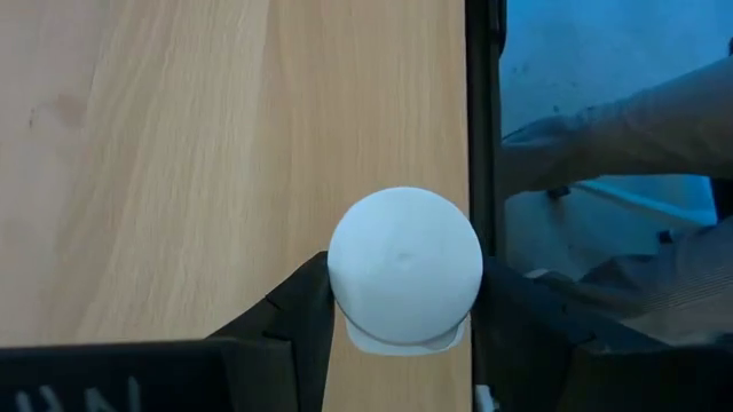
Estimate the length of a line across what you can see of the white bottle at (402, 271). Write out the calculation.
True span ≈ 3.8 cm
Endpoints: (329, 271), (481, 271)
Span in pixels = 481 - 329 = 152 px
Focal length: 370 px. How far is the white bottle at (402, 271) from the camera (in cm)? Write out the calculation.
Distance = focal length · true span / span in pixels = 370 · 3.8 / 152 = 9.2 cm
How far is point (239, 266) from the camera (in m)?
0.18
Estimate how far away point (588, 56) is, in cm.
117.8
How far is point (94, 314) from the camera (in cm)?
16.9
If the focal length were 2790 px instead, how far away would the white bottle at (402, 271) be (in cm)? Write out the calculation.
Distance = focal length · true span / span in pixels = 2790 · 3.8 / 152 = 69.8 cm
